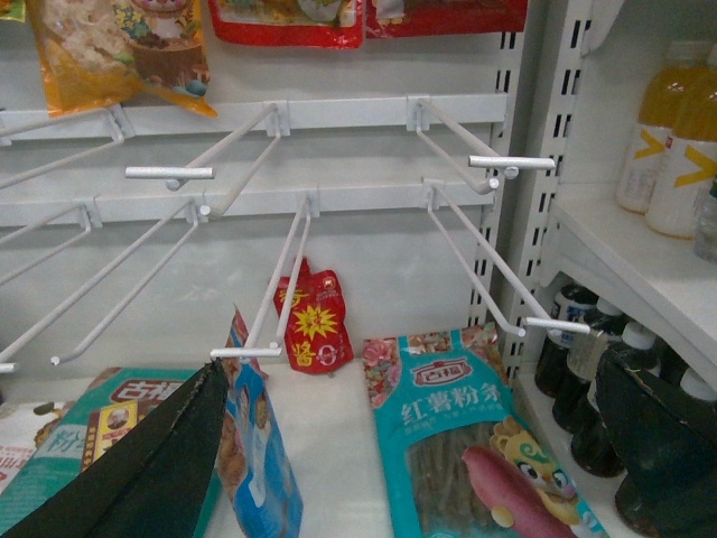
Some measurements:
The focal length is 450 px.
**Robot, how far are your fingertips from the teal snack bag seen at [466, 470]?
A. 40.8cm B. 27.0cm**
A

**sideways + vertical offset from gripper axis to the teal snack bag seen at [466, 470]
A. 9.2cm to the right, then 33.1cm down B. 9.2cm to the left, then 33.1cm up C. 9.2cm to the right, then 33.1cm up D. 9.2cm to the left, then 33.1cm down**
A

